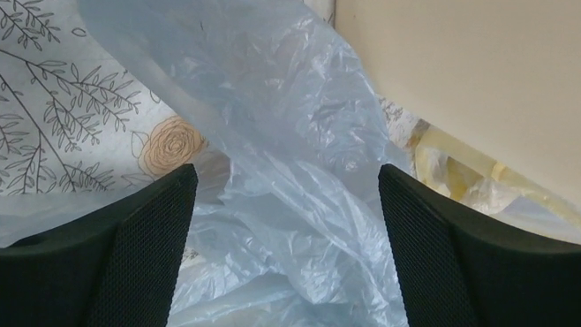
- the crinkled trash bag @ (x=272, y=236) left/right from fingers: Left: 0.010 meters
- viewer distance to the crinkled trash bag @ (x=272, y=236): 0.204 meters
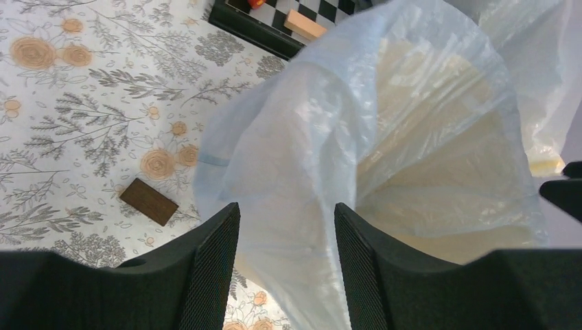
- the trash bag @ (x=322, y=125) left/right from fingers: Right: 0.019 meters
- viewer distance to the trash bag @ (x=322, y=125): 0.173 meters
